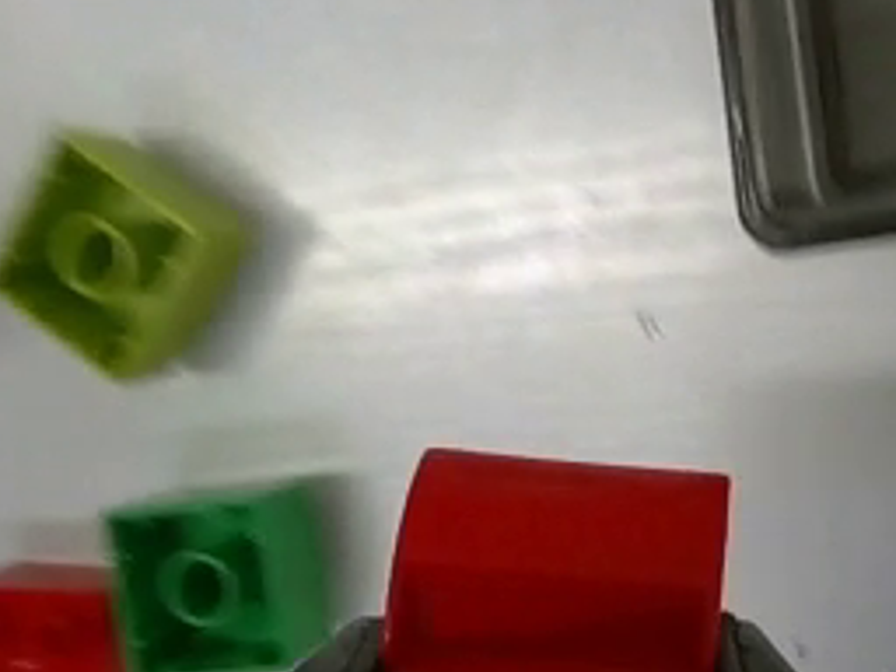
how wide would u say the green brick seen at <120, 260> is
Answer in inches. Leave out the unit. 1.4
